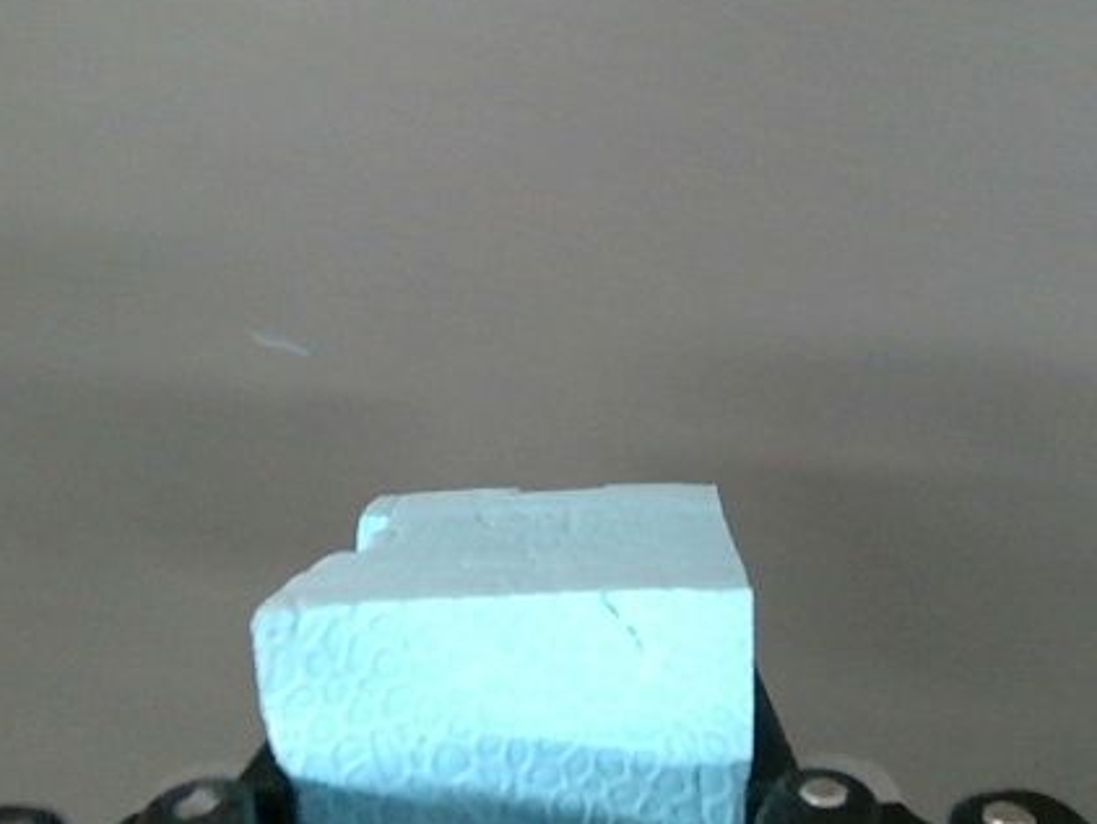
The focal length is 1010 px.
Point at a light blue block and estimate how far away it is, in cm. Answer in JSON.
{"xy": [508, 687], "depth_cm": 12.1}
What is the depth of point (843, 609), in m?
0.35
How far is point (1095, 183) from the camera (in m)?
0.32
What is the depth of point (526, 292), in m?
0.33
